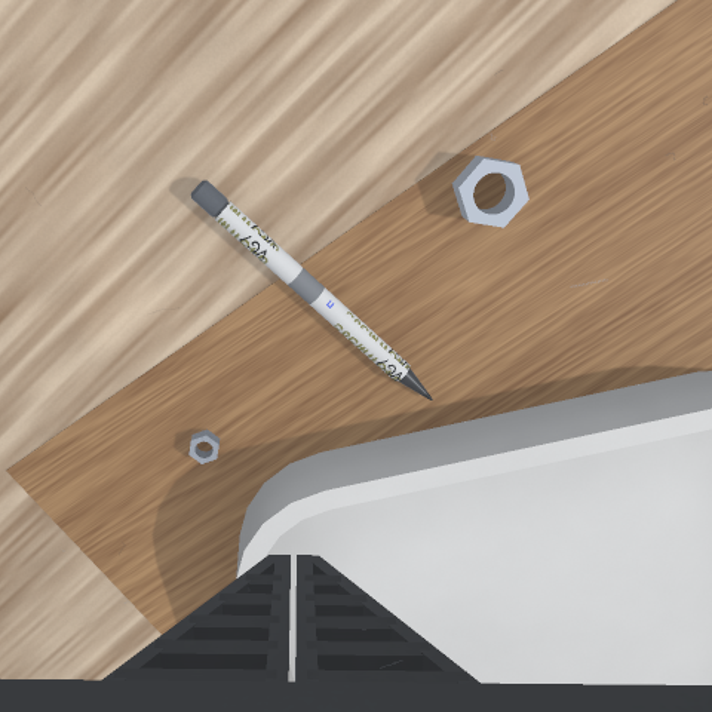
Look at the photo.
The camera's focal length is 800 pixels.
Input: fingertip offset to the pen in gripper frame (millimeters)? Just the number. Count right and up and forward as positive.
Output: (3, 18, 129)
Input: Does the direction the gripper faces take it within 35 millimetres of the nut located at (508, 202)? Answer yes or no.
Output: No
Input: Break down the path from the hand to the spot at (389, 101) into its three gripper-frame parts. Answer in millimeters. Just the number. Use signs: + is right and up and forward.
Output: (28, 73, 137)
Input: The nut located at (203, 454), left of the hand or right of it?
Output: left
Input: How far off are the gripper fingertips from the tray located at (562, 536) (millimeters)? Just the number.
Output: 185
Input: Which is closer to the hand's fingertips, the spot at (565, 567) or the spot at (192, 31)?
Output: spot at (192, 31)
